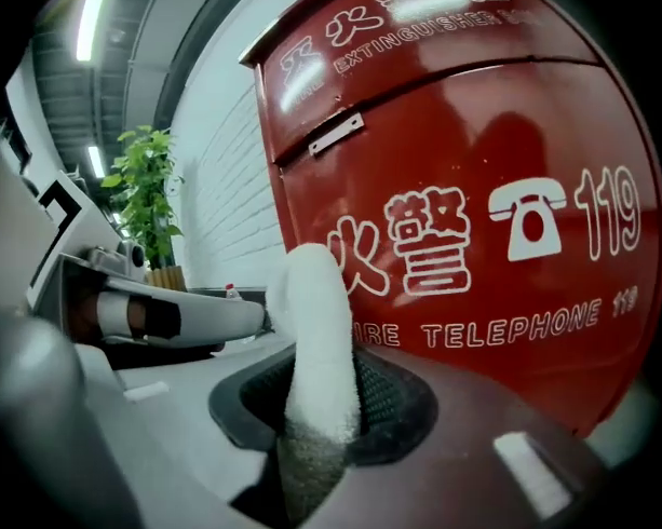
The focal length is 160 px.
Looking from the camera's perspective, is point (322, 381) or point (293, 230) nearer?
point (322, 381)

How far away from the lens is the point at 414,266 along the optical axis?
0.088m

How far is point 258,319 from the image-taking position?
0.108 meters

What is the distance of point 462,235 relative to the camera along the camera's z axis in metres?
0.071

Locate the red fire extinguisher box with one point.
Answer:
[548,120]

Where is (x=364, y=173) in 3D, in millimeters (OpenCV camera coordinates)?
(21, -57, 93)

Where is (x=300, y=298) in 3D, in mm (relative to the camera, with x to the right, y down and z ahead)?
(-18, 20, 95)

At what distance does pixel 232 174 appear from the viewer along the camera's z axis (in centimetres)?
58.9

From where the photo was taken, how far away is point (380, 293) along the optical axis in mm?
102

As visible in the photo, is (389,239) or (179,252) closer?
(389,239)

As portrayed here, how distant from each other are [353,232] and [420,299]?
0.194ft

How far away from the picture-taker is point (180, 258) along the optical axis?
156.3 cm

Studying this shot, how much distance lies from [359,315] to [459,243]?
0.079 metres

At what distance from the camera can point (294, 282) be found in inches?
3.98

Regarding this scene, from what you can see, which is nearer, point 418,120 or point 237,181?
point 418,120

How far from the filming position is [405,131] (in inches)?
2.92

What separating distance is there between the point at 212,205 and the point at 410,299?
1.029 meters

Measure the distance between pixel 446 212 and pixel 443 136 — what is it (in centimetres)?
4.3
